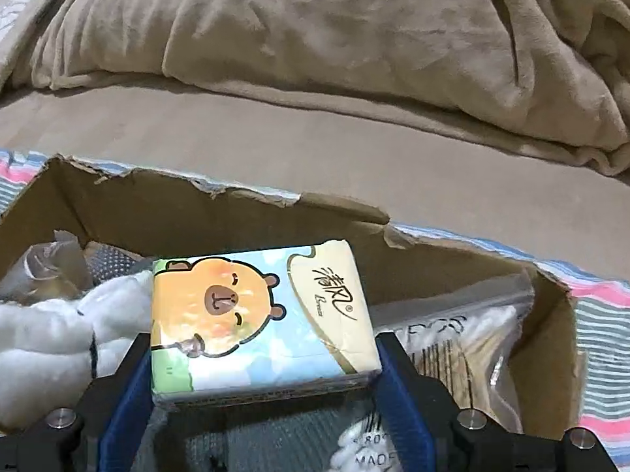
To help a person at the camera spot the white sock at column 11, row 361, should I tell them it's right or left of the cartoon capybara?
Left.

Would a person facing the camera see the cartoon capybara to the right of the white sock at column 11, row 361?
No.

